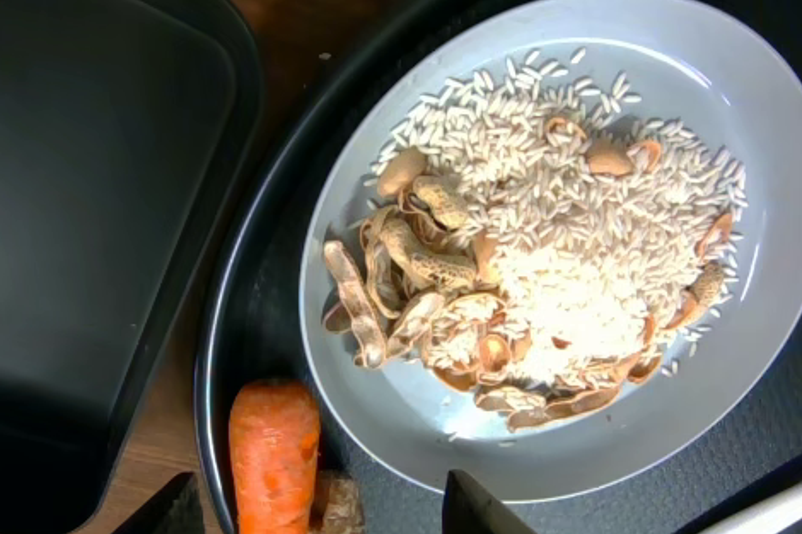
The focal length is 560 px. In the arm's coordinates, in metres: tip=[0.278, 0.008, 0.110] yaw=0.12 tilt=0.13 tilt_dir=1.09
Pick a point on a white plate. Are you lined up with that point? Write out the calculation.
White plate: at (710, 75)
Where the gripper would land: (302, 307)
Error right in the picture ≈ 0.135 m
Error up in the picture ≈ 0.075 m
Picture right, in the arm's axes = (cos(yaw), sin(yaw)) = (cos(0.12), sin(0.12)) = (0.993, 0.120)
Picture up, in the arm's axes = (-sin(yaw), cos(yaw)) = (-0.120, 0.993)
Move = error right × picture right + error up × picture up = 0.135 × (0.993, 0.120) + 0.075 × (-0.120, 0.993) = (0.125, 0.091) m
Goal = tip + move = (0.278, 0.008) + (0.125, 0.091) = (0.403, 0.099) m
Length of the move = √(0.125² + 0.091²) = 0.155 m
Lined up (within 0.02 m)? 0.155 ≥ 0.02, so no
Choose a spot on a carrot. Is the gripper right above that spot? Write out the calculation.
Carrot: at (275, 412)
Where the gripper would land: (302, 307)
Error right in the picture ≈ -0.011 m
Error up in the picture ≈ -0.037 m
Picture right, in the arm's axes = (cos(yaw), sin(yaw)) = (cos(0.12), sin(0.12)) = (0.993, 0.120)
Picture up, in the arm's axes = (-sin(yaw), cos(yaw)) = (-0.120, 0.993)
Move = error right × picture right + error up × picture up = -0.011 × (0.993, 0.120) + (-0.037) × (-0.120, 0.993) = (-0.006, -0.038) m
Goal = tip + move = (0.278, 0.008) + (-0.006, -0.038) = (0.272, -0.030) m
Length of the move = √((-0.006)² + (-0.038)²) = 0.038 m
Lined up (within 0.02 m)? 0.038 ≥ 0.02, so no
